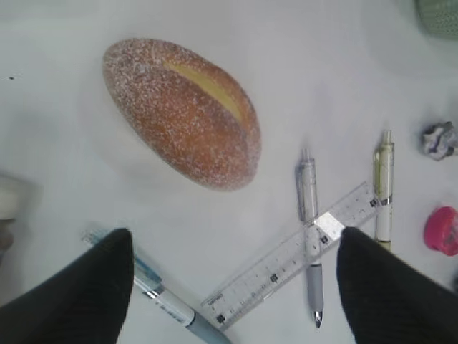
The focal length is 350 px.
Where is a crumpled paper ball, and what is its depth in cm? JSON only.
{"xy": [440, 140], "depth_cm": 31.5}
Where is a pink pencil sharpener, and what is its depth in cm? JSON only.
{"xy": [441, 230], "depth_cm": 31.8}
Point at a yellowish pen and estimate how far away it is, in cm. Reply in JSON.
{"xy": [383, 186], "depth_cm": 29.6}
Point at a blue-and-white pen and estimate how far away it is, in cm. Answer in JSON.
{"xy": [169, 304], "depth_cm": 24.0}
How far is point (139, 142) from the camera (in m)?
0.233
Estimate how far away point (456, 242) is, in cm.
32.5
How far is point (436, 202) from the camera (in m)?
0.334
